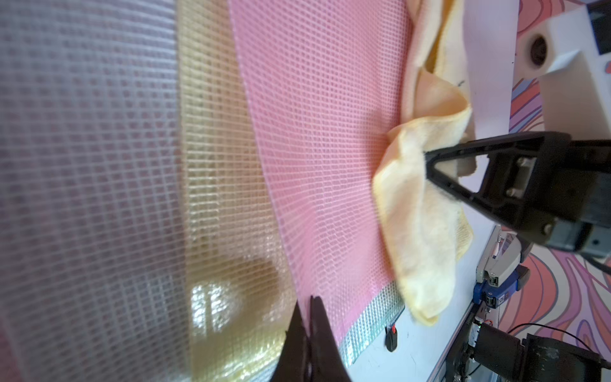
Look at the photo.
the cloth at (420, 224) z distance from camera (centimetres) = 15.9
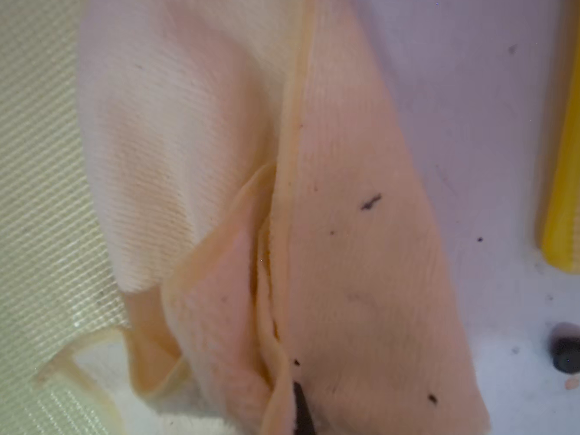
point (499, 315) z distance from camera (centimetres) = 11.5
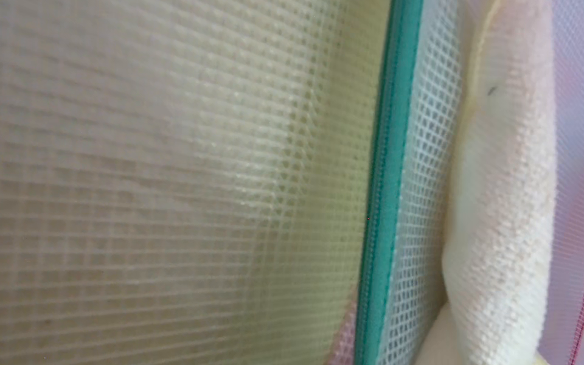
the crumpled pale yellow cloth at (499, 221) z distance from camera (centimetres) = 9.5
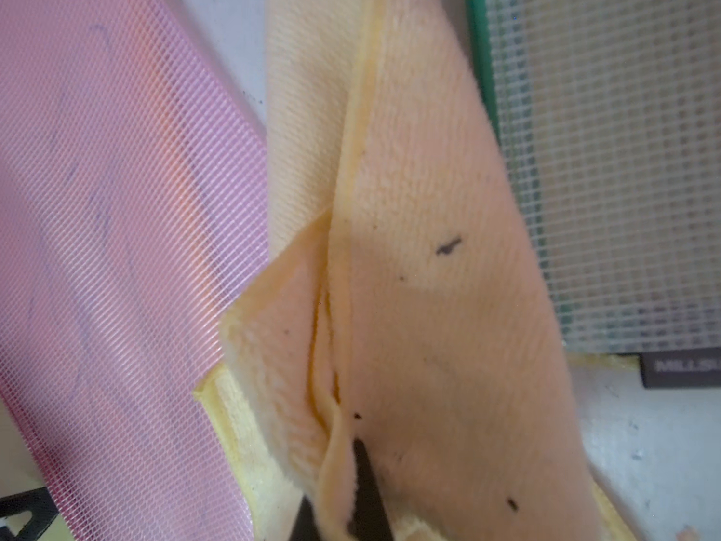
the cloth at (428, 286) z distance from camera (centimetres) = 8.4
